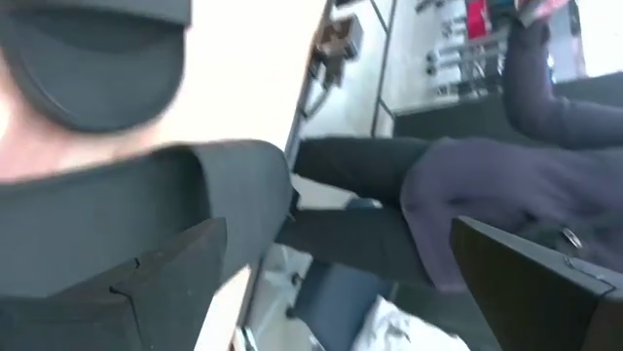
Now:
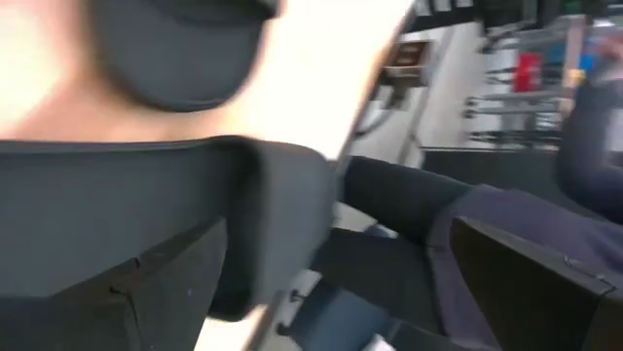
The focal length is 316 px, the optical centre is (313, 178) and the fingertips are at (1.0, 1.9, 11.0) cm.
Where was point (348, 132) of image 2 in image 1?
[294, 114]
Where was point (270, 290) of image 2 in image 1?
[232, 266]
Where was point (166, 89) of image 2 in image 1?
[99, 114]
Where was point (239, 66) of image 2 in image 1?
[164, 80]
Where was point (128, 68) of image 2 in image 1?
[58, 104]
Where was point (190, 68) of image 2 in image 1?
[117, 91]
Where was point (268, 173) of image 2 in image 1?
[208, 174]
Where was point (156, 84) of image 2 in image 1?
[88, 112]
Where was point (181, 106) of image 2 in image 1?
[117, 127]
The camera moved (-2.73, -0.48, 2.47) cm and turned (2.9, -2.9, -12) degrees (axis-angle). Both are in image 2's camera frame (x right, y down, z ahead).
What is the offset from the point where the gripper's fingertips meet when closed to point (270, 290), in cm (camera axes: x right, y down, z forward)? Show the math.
Same point in image 1: (232, 266)
Lens distortion: small
Corrected for the turn = (232, 266) rotated by (-2.9, 2.9, 12) degrees = (230, 265)
Disparity in x = 230 - 270 = -40 px
Pixels from centre = 230 - 313 = -83 px
Depth = (focal length * move right - pixels from centre * move ahead) / disparity = (316 * (-2.73) - (-83) * 2.47) / (-40) = (-862.68 - (-205.01)) / (-40) = -657.67 / (-40) = 16.4 cm
Right of the camera = (x - centre x) * depth / focal length = (270 - 313) * 16.4 / 316 = -2.2 cm
Down from the camera = (y - centre y) * depth / focal length = (290 - 178) * 16.4 / 316 = 5.8 cm
From the fingertips = (right, down, depth) - fingertips = (-2.2, 5.8, 16.4) - (1.0, 1.9, 11.0) = (-3.2, 3.9, 5.4) cm
Would the fingertips close on that exact spot? no
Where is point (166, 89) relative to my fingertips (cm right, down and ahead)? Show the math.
Same point in image 1: (99, 114)
Lens distortion: small
Corrected for the turn = (99, 114) rotated by (-2.9, 2.9, 12) degrees = (139, 93)
Disparity in x = 139 - 166 = -27 px
Pixels from centre = 139 - 313 = -174 px
Depth = (focal length * move right - pixels from centre * move ahead) / disparity = (316 * (-2.73) - (-174) * 2.47) / (-27) = (-862.68 - (-429.78)) / (-27) = -432.9 / (-27) = 16.0 cm
Right of the camera = (x - centre x) * depth / focal length = (166 - 313) * 16.0 / 316 = -7.4 cm
Down from the camera = (y - centre y) * depth / focal length = (89 - 178) * 16.0 / 316 = -4.5 cm
From the fingertips = (right, down, depth) - fingertips = (-7.4, -4.5, 16.0) - (1.0, 1.9, 11.0) = (-8.4, -6.4, 5.0) cm
Would the fingertips close on that exact spot? no
